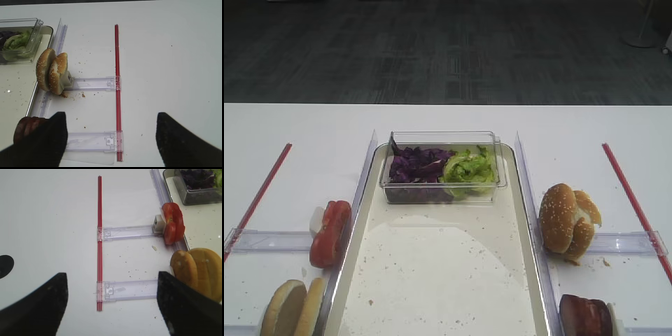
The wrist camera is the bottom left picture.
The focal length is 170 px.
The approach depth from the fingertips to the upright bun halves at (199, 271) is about 5.2 inches.
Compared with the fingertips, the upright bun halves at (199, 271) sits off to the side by 5.5 inches to the right.
